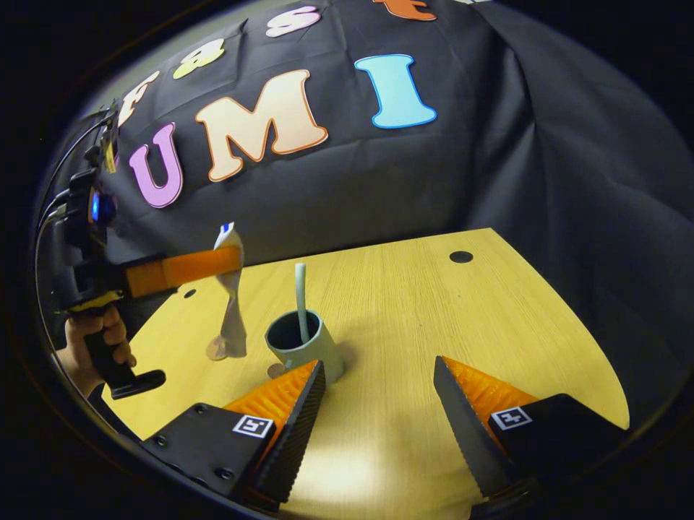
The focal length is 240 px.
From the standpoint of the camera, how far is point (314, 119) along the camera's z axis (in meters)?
0.499

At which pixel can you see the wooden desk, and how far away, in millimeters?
[462,325], 313 millimeters

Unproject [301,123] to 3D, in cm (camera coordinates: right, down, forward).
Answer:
(-13.0, -40.4, 50.4)

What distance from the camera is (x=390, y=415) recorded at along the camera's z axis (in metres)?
0.214

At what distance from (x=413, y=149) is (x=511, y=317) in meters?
0.498

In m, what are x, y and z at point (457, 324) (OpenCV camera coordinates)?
(0.169, 0.114, 0.318)

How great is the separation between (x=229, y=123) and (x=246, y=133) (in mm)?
79

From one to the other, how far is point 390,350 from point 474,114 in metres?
0.685

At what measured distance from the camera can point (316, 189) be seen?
0.601 metres

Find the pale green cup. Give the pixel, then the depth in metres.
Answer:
(303, 347), 0.237 metres

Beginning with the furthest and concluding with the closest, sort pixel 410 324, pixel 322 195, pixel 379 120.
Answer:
1. pixel 322 195
2. pixel 379 120
3. pixel 410 324

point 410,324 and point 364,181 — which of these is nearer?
point 410,324

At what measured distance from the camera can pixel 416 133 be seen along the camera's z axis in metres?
0.501

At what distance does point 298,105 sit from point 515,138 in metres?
0.630

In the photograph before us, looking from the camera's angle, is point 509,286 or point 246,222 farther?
point 246,222

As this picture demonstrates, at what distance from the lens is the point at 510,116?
0.431 meters

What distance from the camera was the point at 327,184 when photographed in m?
0.591

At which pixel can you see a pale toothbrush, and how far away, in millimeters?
(301,292), 274 millimeters

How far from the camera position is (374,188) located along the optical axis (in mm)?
592

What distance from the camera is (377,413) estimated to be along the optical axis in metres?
0.221
